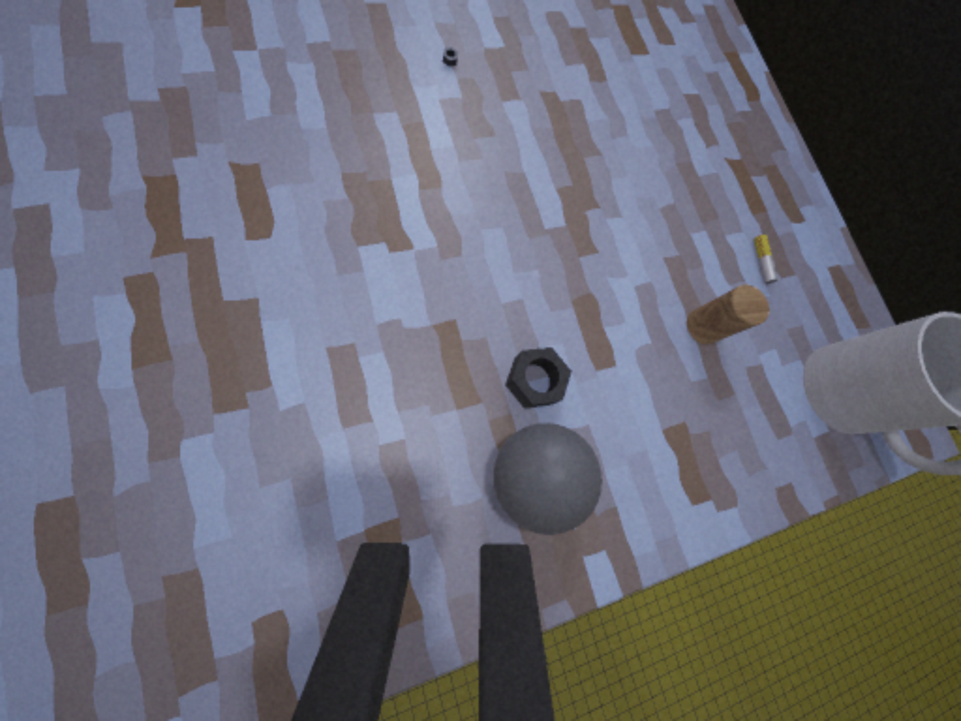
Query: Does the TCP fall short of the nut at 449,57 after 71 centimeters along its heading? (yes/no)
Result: no
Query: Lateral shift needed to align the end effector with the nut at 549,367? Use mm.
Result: right by 58 millimeters
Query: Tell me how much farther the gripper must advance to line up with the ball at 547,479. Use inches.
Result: 4.2 inches
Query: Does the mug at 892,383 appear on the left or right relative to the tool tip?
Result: right
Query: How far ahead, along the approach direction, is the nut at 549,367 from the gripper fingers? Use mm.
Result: 198 millimeters
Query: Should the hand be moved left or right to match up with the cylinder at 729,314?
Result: right
